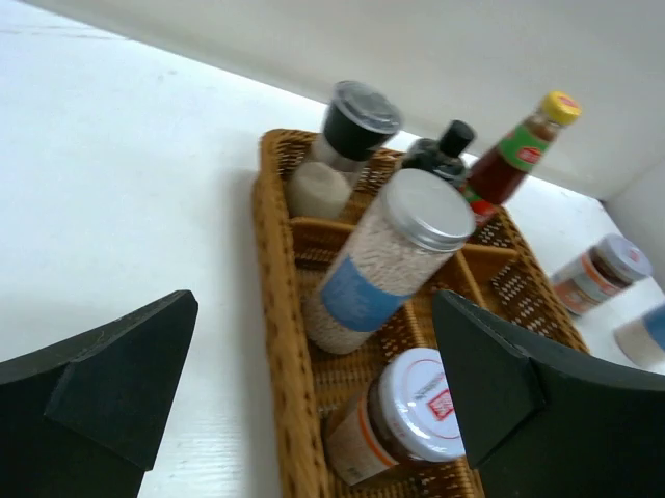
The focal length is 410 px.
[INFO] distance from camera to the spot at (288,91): 572 mm
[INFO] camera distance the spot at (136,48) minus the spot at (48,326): 227 mm
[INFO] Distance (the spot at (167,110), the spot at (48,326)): 273 mm
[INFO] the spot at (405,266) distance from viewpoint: 244 mm
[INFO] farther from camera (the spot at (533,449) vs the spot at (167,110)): the spot at (167,110)
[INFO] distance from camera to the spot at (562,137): 705 mm
